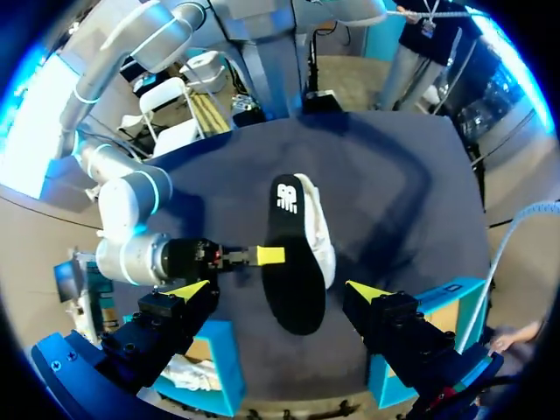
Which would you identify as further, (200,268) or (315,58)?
(315,58)

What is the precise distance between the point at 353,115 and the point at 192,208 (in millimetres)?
649

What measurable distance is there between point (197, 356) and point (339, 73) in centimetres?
250.7

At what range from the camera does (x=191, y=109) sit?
1023mm

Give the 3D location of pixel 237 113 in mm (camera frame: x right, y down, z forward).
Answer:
(-295, -726, 1168)

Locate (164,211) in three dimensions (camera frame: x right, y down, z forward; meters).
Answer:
(-0.425, -0.011, 0.595)

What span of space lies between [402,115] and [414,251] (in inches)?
19.90

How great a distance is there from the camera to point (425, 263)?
0.415 m

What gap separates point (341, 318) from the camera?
1.410 feet

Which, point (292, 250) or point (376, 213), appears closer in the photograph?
point (292, 250)

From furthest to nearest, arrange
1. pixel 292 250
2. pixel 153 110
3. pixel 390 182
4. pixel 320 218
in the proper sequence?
pixel 153 110 > pixel 390 182 > pixel 320 218 > pixel 292 250

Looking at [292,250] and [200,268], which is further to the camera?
[292,250]

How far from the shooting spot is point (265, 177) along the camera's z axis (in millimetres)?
553

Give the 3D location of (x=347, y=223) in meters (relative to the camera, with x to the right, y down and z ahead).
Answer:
(0.190, 0.025, 0.484)

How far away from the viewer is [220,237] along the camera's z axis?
1.753 feet

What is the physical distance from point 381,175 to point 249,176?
40.8cm

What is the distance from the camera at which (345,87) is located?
147.2 centimetres

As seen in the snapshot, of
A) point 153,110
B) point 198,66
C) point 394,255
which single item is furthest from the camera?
point 153,110

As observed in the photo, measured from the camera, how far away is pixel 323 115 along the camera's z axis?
1.869ft

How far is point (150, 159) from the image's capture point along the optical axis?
26.47 inches

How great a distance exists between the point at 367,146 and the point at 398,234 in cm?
29.0

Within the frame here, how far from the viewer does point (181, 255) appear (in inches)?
9.08

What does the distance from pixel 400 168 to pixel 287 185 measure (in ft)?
1.394
